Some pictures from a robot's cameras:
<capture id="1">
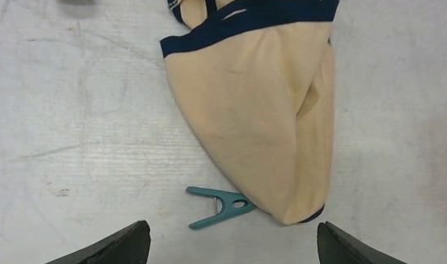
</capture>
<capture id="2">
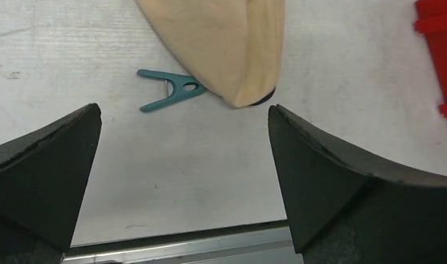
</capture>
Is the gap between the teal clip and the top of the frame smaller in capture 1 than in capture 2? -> No
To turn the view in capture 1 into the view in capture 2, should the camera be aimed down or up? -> Down
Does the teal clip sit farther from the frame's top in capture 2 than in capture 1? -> No
